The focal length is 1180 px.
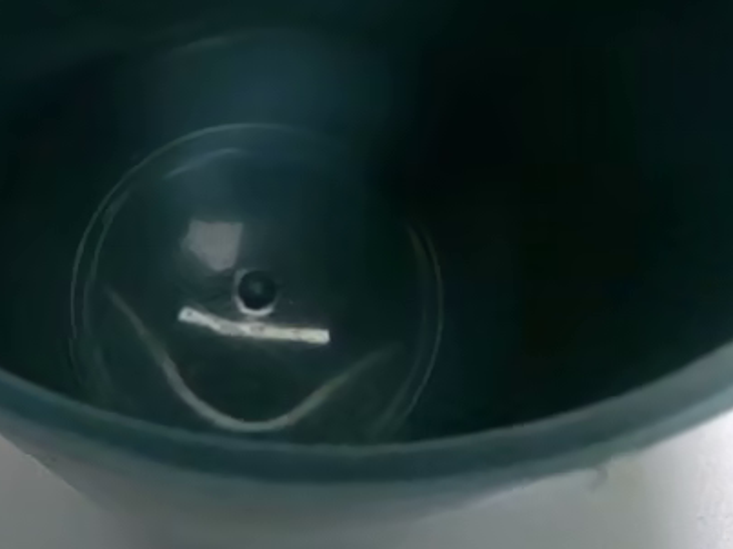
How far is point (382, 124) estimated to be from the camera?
0.454 feet

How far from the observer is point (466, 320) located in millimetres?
138

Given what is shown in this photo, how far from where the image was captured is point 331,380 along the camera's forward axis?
0.146m

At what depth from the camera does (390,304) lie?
0.147m

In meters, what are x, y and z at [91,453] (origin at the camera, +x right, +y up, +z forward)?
(-0.010, -0.007, 0.044)

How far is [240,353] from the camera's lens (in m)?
0.146

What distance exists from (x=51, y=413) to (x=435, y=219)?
10.1cm

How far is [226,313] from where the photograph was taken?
147 mm

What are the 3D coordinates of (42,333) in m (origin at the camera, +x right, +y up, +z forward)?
(-0.038, -0.007, 0.134)

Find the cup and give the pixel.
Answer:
(321,35)

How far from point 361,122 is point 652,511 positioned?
6.3cm

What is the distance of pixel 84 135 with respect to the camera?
0.431 ft

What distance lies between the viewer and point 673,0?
0.091 metres
